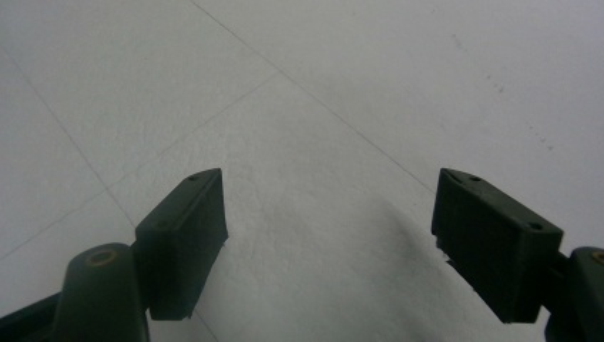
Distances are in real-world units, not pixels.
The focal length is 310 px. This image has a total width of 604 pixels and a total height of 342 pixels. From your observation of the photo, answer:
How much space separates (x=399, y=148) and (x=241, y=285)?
86mm

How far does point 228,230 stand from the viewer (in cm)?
11.6

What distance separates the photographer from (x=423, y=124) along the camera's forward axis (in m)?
0.142

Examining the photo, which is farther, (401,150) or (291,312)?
(401,150)

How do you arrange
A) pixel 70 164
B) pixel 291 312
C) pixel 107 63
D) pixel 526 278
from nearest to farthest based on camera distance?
pixel 526 278 → pixel 291 312 → pixel 70 164 → pixel 107 63

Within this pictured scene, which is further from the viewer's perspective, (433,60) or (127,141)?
(433,60)

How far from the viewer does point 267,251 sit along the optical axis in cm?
11.3

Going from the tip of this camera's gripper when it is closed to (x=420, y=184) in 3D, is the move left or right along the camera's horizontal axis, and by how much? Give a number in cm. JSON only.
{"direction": "right", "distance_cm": 4.1}

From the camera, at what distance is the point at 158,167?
12.6cm

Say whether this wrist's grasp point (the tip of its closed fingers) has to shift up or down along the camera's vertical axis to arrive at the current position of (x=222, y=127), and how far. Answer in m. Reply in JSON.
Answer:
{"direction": "up", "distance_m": 0.028}

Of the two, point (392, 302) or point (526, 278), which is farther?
point (392, 302)

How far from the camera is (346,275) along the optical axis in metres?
0.110

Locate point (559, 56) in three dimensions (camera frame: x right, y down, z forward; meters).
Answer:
(0.141, -0.063, 0.167)

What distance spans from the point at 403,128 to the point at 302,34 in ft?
0.246

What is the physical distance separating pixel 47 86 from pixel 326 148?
0.436ft

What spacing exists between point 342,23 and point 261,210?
11.6 cm

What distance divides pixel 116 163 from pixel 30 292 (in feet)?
0.171

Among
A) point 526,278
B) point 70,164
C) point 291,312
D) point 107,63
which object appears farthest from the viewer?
point 107,63

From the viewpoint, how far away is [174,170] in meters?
0.126

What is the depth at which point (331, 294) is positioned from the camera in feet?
0.351

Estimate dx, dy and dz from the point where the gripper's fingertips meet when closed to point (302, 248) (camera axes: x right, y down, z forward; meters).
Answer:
(-0.008, 0.020, 0.001)

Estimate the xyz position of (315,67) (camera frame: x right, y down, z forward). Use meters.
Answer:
(0.007, -0.052, 0.155)

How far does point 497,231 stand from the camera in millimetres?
69

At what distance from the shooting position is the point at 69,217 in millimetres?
115

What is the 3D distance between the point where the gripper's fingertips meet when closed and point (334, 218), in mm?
13

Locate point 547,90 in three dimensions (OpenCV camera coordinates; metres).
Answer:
(0.125, -0.041, 0.156)

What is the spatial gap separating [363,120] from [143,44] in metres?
0.118
